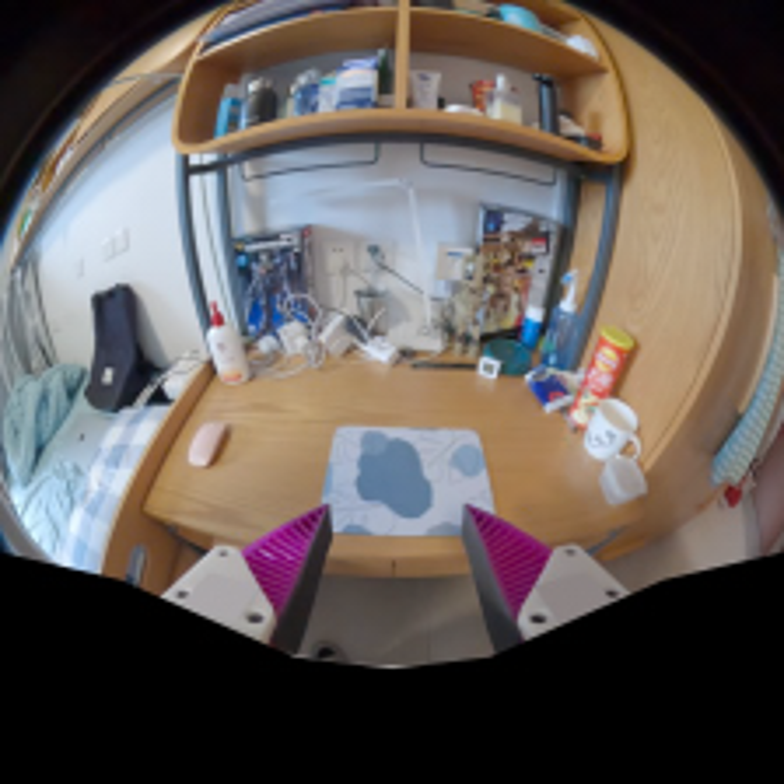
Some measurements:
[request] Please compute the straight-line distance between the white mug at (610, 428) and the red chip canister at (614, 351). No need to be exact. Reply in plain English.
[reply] Just about 0.14 m.
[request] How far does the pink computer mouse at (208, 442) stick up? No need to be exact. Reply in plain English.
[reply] It's 0.02 m tall.
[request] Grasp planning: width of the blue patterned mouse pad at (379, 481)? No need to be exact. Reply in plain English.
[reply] Somewhere near 0.26 m.
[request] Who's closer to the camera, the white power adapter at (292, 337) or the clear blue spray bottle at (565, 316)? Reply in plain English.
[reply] The closer one is the clear blue spray bottle.
